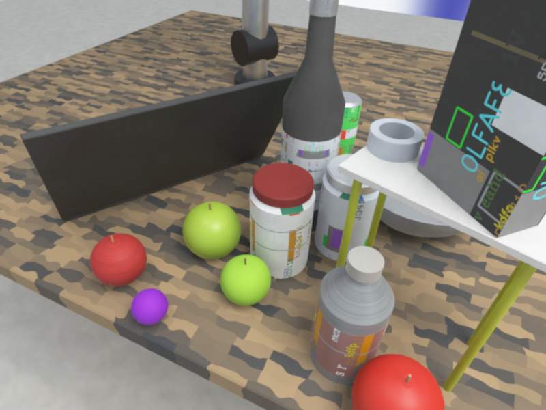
**is the jar near (x=281, y=217) behind pixel (x=323, y=242) depth-wise
Answer yes or no.**
no

**From this vantage point, how far off is the laptop near (x=155, y=145)?**
Its depth is about 497 mm.

**In this image, is the bottle near (x=351, y=316) over 700 mm away from the camera? Answer yes or no.**
no

**How much distance separates the camera from the ball near (x=149, y=306)?**
Somewhere near 414 mm.

**quick q: pixel (x=497, y=42) under 100 mm from the cam? Answer yes or no.**
no

**i need the depth for pixel (x=263, y=247)**
458 mm from the camera.

**How far does pixel (x=274, y=56) lie from the point of view of this shot?**
Looks like 887 mm.

